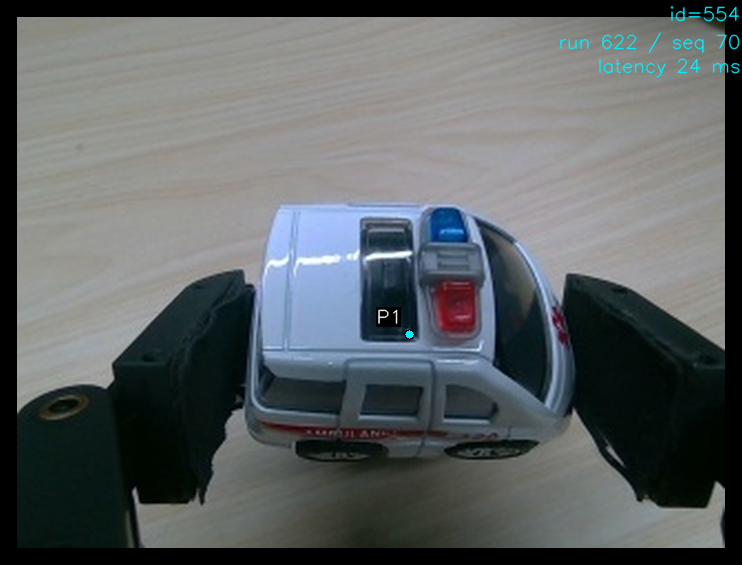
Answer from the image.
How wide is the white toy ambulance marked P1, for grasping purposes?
53 millimetres.

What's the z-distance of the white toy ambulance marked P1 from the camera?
74 millimetres.

